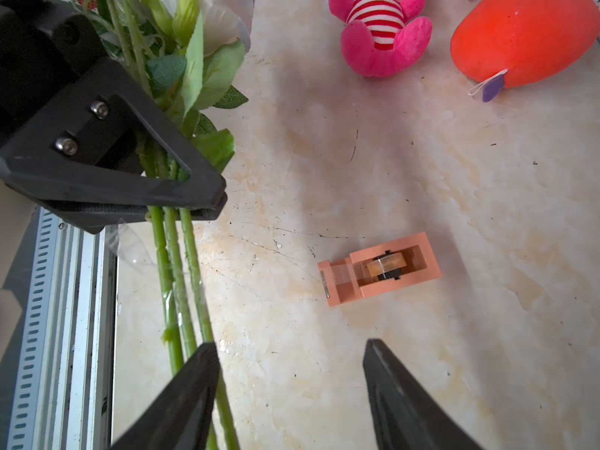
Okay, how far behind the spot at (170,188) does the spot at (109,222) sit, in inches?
0.9

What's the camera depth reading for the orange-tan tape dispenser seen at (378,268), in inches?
10.3

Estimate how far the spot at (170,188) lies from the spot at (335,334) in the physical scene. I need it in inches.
10.1

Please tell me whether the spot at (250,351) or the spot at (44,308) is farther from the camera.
spot at (44,308)

